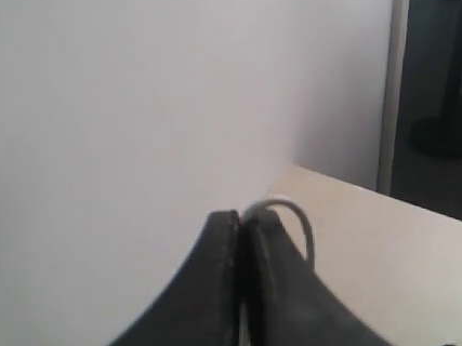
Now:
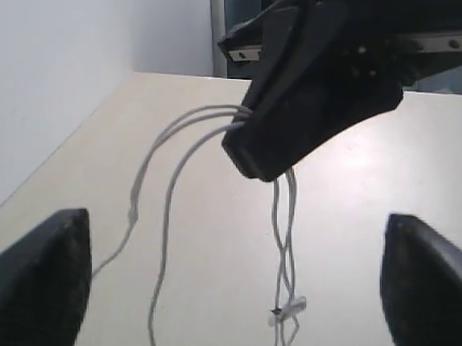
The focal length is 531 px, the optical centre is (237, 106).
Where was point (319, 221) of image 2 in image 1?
out of view
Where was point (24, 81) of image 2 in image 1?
[189, 202]
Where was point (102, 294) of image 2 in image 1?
out of view
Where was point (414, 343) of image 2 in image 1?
on the gripper
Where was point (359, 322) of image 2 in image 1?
out of view
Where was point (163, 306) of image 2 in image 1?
out of view
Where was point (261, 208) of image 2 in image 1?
out of view
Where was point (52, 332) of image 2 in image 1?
on the gripper
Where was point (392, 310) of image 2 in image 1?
on the gripper
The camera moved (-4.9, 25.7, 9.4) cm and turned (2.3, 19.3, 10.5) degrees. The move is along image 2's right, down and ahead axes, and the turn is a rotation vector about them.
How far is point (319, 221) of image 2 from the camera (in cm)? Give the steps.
In image 1: out of view, so can't triangulate
Estimated depth ~ 62.8 cm
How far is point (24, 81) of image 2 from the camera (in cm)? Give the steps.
In image 1: (189, 202)
Lens distortion: small
Corrected for the turn = (189, 202) rotated by (-2.3, -19.3, -10.5) degrees = (18, 259)
Shift in y = 259 - 81 = 178 px
Pixels from centre = 259 - 106 = 153 px
Depth = (focal length * move down - pixels from centre * move ahead) / shift = (531 * 25.7 - 153 * 9.4) / 178 = (13646.7 - 1438.2) / 178 = 12208.5 / 178 = 68.6 cm
